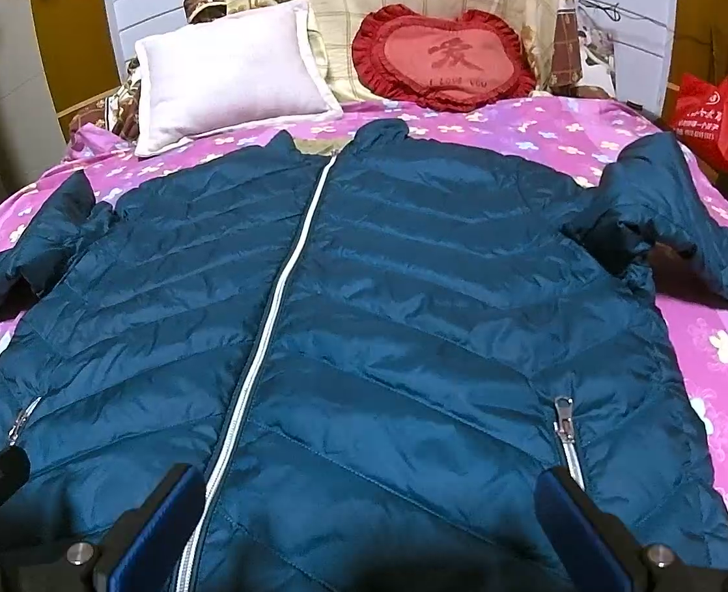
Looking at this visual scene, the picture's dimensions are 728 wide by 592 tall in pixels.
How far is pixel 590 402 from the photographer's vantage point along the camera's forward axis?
183mm

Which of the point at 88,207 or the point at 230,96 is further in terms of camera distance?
the point at 230,96

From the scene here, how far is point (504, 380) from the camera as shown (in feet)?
0.642

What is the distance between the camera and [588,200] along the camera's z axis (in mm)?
326

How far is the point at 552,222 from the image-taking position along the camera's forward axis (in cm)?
31.6

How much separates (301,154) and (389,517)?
43.8 cm

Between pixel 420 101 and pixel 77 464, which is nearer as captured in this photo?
pixel 77 464

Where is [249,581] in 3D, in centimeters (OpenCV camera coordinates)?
(-4.6, 11.0, 12.3)

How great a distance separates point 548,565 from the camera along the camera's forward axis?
0.123 meters

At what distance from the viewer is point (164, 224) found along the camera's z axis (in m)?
0.378

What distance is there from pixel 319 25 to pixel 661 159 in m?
0.861

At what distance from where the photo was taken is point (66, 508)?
141 mm

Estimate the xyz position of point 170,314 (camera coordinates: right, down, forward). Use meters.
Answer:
(-0.138, 0.010, 0.261)

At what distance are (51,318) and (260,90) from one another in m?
0.617

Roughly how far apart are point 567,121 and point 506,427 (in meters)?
0.763

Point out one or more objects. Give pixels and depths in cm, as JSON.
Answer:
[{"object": "main zipper", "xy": [274, 310], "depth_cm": 26.4}]

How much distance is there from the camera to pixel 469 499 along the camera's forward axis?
147 mm

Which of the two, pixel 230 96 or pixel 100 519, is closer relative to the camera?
pixel 100 519
